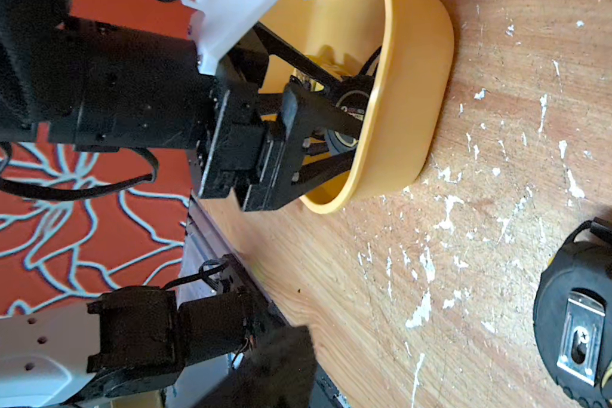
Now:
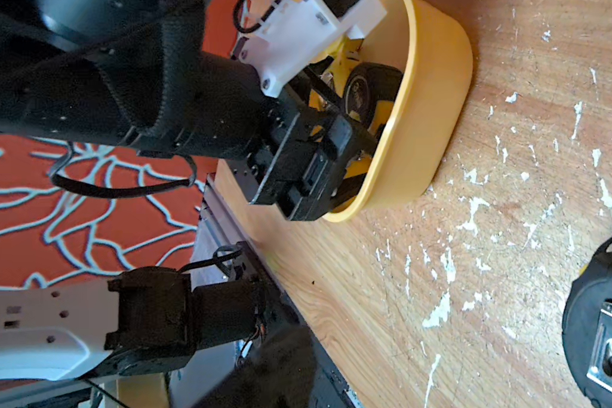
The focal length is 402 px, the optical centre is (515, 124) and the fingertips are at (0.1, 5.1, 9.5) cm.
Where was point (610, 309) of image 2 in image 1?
[576, 297]
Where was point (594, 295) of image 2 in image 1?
[562, 285]
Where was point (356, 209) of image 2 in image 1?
[338, 207]
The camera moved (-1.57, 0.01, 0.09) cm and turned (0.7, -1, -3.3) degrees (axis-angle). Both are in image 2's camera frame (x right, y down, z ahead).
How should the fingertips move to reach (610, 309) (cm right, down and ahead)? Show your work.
Match in image 1: (576, 297)
Lens distortion: small
Without the rotation = (576, 297) rotated by (-0.7, 1, 3.3) degrees = (573, 307)
Parallax in x = 573 − 610 = -37 px
Pixels from centre = 573 − 515 = 58 px
Depth = (focal length × move right − pixels from centre × move ahead) / parallax = (402 × (-1.57) − 58 × 0.09) / (-37) = (-631.14 − 5.22) / (-37) = -636.36 / (-37) = 17.2 cm
Right of the camera ≈ 4.1 cm
Down from the camera ≈ 7.4 cm
From the fingertips = (right, down, depth) − fingertips = (4.1, 7.4, 17.2) − (0.1, 5.1, 9.5) = (4.0, 2.3, 7.7) cm
Between the fingers? no
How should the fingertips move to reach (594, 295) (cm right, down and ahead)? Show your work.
Match in image 1: (562, 285)
Lens distortion: small
Without the rotation = (562, 285) rotated by (-0.7, 1, 3.3) degrees = (560, 294)
Parallax in x = 560 − 594 = -34 px
Pixels from centre = 560 − 515 = 45 px
Depth = (focal length × move right − pixels from centre × move ahead) / parallax = (402 × (-1.57) − 45 × 0.09) / (-34) = (-631.14 − 4.05) / (-34) = -635.19 / (-34) = 18.7 cm
Right of the camera ≈ 3.7 cm
Down from the camera ≈ 7.5 cm
From the fingertips = (right, down, depth) − fingertips = (3.7, 7.5, 18.7) − (0.1, 5.1, 9.5) = (3.6, 2.4, 9.2) cm
Between the fingers? no
